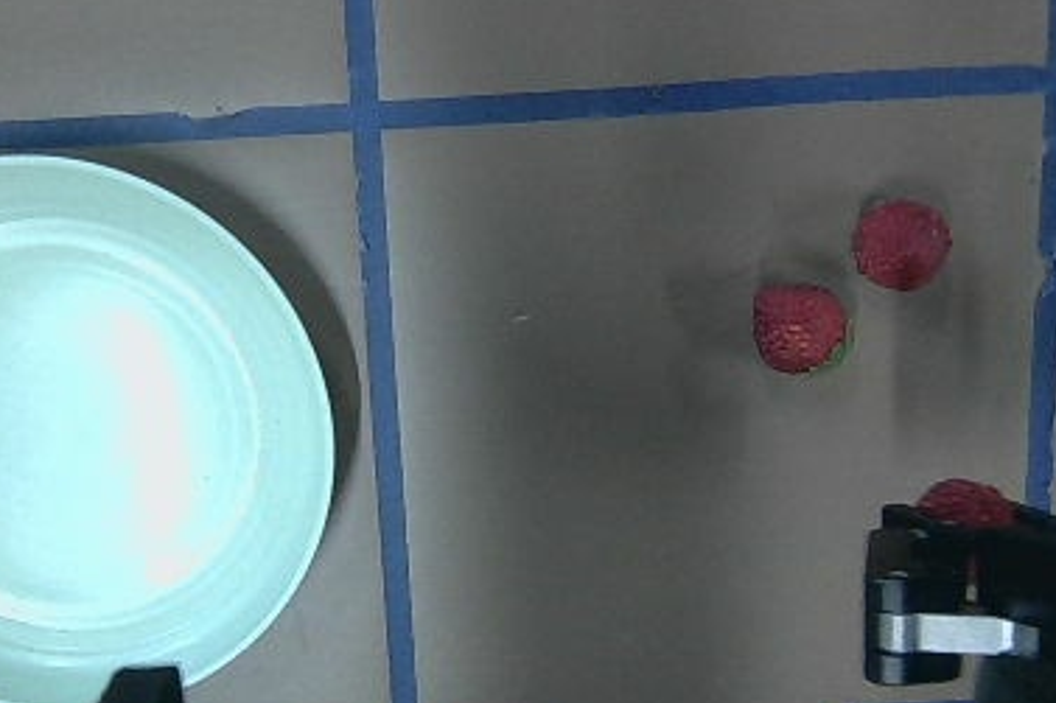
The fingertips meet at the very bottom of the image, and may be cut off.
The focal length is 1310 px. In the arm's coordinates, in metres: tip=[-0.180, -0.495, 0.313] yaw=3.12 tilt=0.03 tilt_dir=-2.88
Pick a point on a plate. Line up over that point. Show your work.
Plate: pixel (46, 427)
Where the gripper would land: (507, 316)
Error right in the image ≈ -0.166 m
Error up in the image ≈ -0.037 m
Image right, in the arm's axes = (cos(yaw), sin(yaw)) = (cos(3.12), sin(3.12)) = (-1.000, 0.022)
Image up, in the arm's axes = (-sin(yaw), cos(yaw)) = (-0.022, -1.000)
Move = error right × image right + error up × image up = -0.166 × (-1.000, 0.022) + (-0.037) × (-0.022, -1.000) = (0.167, 0.033) m
New position = tip + move = (-0.180, -0.495) + (0.167, 0.033) = (-0.013, -0.462) m
Length of the move = √(0.167² + 0.033²) = 0.170 m
Lined up to begin with (within 0.02 m)? 0.170 ≥ 0.02, so no
